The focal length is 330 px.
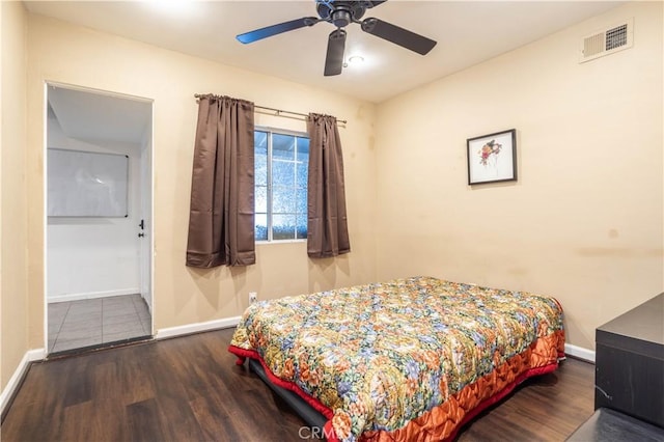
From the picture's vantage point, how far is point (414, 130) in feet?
12.7

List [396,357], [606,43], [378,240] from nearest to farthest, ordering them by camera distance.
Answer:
[396,357] → [606,43] → [378,240]

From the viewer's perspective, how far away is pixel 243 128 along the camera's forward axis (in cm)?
326

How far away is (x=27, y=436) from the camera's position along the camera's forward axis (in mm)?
1628

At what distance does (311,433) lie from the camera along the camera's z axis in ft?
5.47

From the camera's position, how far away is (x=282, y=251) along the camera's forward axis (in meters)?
3.66

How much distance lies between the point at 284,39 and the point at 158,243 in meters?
2.12

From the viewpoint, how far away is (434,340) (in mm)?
1720

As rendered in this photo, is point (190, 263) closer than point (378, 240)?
Yes

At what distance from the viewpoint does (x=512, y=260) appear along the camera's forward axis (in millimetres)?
2979

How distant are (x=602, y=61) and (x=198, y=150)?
133 inches

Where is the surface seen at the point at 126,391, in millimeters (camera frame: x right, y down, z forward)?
(-1303, 1079, 2062)

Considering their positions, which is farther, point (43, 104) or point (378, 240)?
point (378, 240)

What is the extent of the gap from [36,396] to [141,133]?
134 inches

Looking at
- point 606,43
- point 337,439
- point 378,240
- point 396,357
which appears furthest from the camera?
point 378,240

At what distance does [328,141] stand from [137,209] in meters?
3.20

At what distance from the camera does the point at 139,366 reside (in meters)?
2.41

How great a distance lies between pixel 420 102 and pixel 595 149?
1850 mm

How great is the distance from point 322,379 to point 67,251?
4.70 m

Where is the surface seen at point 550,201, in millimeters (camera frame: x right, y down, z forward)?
(1818, -160, 2715)

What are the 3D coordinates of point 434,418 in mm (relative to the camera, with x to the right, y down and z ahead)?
(469, 907, 1497)

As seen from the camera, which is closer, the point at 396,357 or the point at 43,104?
the point at 396,357

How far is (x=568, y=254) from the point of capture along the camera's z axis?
2625 millimetres
